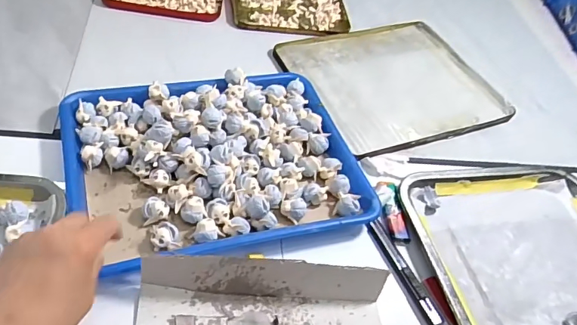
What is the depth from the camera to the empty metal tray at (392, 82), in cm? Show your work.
Edge pixels: (273, 52), (514, 114)
Real span across the line of sight ~ 37.6 cm
Apparent span = sqrt((514 - 273)**2 + (114 - 52)**2) = 249 px
Focal length ~ 440 px
Depth = focal length * real span / apparent span = 440 * 37.6 / 249 = 66.4 cm
